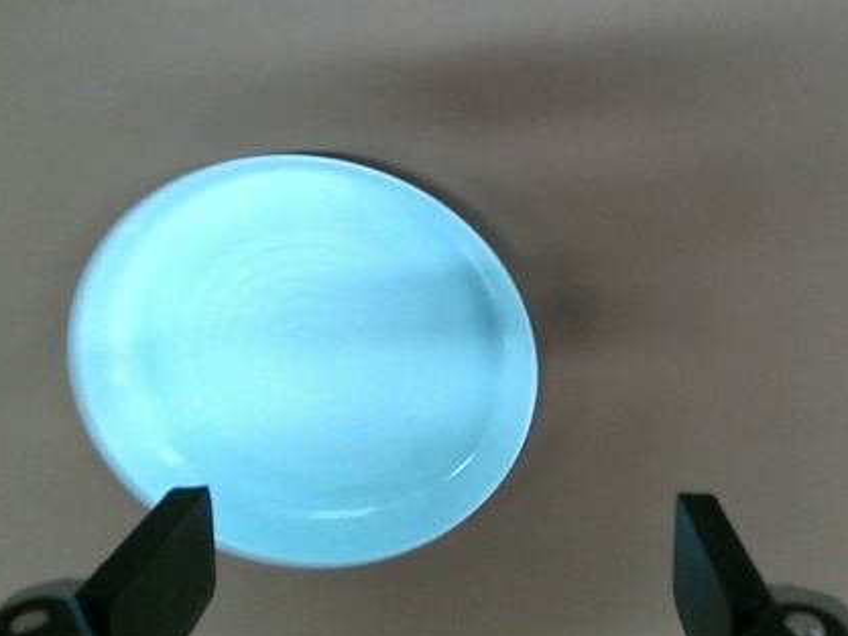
The approach depth from the fingertips to the pale blue plate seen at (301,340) is about 16.9 cm.
